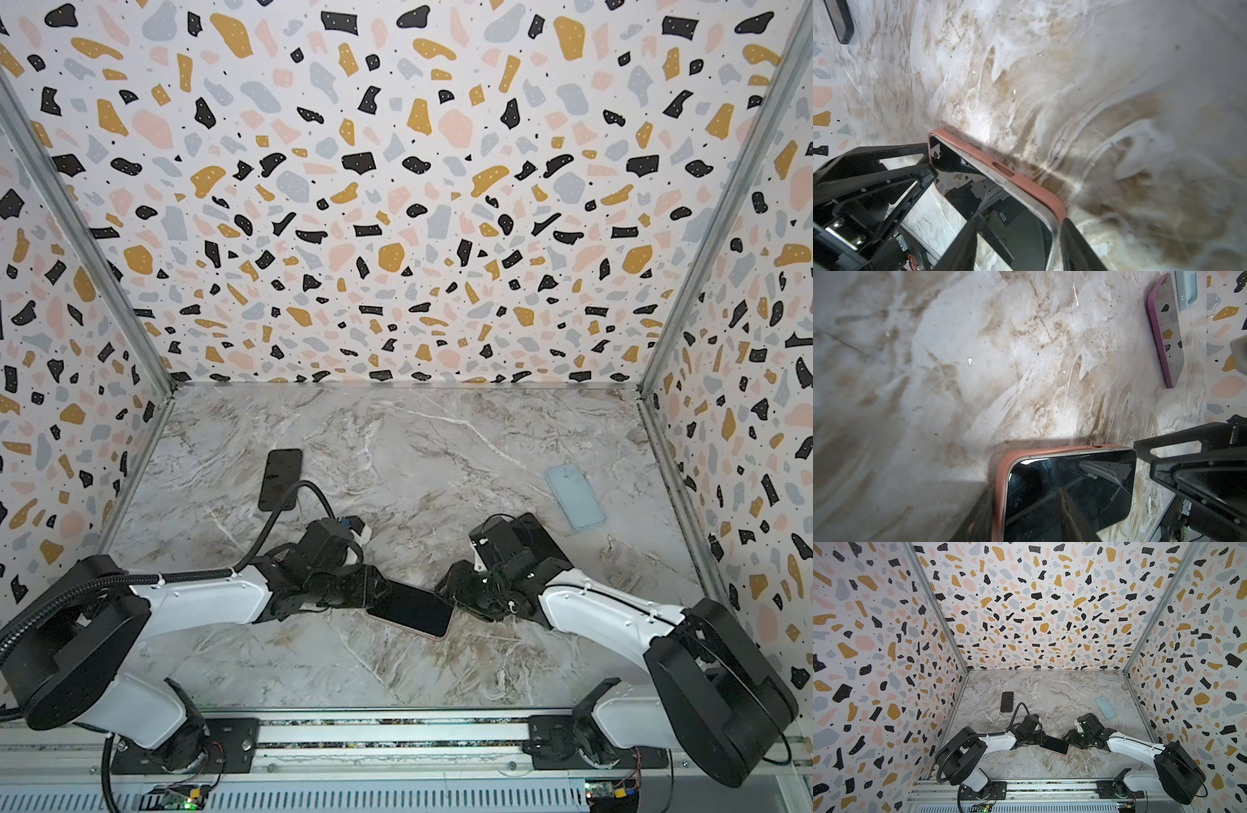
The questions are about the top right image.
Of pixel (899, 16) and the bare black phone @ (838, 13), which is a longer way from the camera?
The bare black phone @ (838, 13).
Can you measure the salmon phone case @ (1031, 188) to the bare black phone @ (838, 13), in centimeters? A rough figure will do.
38 centimeters.
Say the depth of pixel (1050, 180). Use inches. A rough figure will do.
4 inches.
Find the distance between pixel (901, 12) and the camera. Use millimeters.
160 millimeters.
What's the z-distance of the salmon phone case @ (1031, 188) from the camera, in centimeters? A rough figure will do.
11 centimeters.
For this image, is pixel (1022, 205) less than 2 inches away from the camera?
No.
